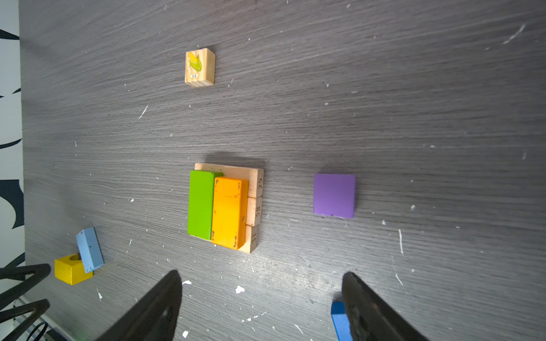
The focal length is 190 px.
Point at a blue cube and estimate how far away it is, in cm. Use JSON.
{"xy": [86, 238], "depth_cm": 30.4}
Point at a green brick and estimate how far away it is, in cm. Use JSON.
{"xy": [202, 179], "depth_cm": 18.3}
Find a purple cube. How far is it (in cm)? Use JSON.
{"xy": [334, 186], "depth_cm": 14.5}
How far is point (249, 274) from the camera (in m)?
0.20
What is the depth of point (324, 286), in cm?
16.4
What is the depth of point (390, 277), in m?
0.14
